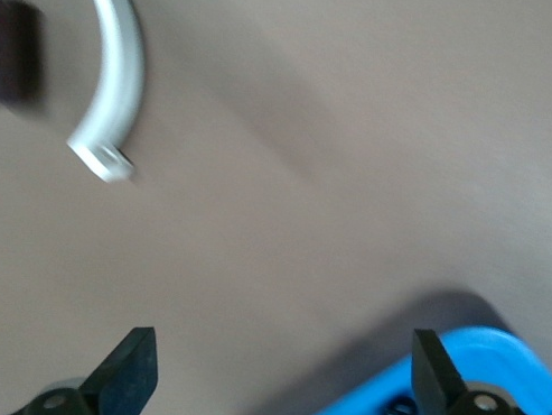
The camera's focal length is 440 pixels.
- Which of these two is farther away from the gripper's fingertips: the blue tray near [530, 385] or the dark brown capacitor near [0, 26]?
= dark brown capacitor
- Which lateral side of the fingertips, as seen in the photo, is the white arc bracket near [102, 130] on?
= left
- For reaching the blue tray near [530, 385], does the white arc bracket near [102, 130] go up or down in the picture?
= down
